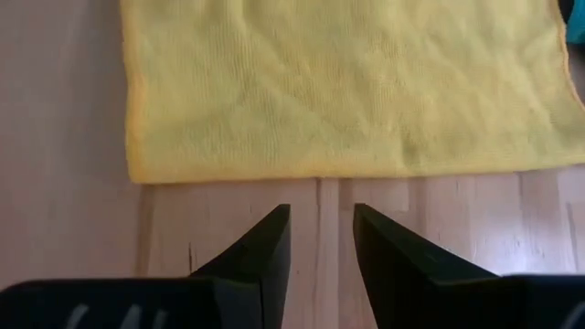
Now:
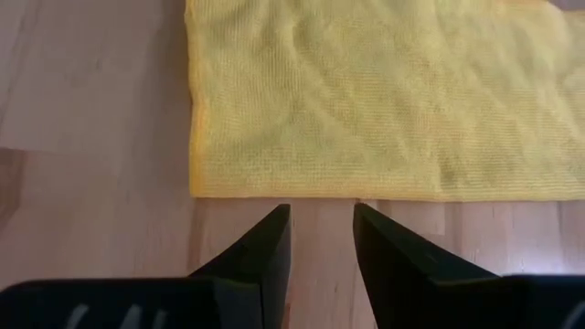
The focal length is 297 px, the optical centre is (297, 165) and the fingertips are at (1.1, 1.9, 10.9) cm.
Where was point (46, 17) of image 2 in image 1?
out of view
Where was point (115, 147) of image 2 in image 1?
[43, 134]
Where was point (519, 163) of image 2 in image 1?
[481, 135]
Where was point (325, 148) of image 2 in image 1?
[280, 127]
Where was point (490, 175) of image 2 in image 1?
[452, 148]
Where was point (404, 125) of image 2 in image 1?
[364, 100]
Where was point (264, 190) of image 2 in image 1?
[213, 173]
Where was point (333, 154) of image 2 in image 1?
[288, 133]
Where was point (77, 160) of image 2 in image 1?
out of view
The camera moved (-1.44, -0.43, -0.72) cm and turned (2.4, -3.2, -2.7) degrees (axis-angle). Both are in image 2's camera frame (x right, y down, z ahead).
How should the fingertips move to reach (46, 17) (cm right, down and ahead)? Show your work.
Same point in image 1: out of view, so can't triangulate
Estimated depth ≈ 13.4 cm
Right of the camera ≈ -11.5 cm
Down from the camera ≈ -6.7 cm
Offset = (right, down, depth) − fingertips = (-11.5, -6.7, 13.4) − (1.1, 1.9, 10.9) = (-12.6, -8.6, 2.5) cm
Between the fingers? no
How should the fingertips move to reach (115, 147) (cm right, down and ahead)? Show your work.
Same point in image 1: (43, 134)
Lens distortion: small
With the camera's turn undone = (43, 134) rotated by (-2.4, 3.2, 2.7) degrees = (73, 137)
Disparity in x = 73 − 115 = -42 px
Pixels from centre = 73 − 297 = -224 px
Depth = (focal length × move right − pixels from centre × move ahead) / disparity = (297 × (-1.44) − (-224) × (-0.72)) / (-42) = (-427.68 − 161.28) / (-42) = -588.96 / (-42) = 14.0 cm
Right of the camera = (x − centre x) × depth / focal length = (115 − 297) × 14.0 / 297 = -8.6 cm
Down from the camera = (y − centre y) × depth / focal length = (147 − 165) × 14.0 / 297 = -0.8 cm
Offset = (right, down, depth) − fingertips = (-8.6, -0.8, 14.0) − (1.1, 1.9, 10.9) = (-9.7, -2.7, 3.1) cm
Between the fingers? no
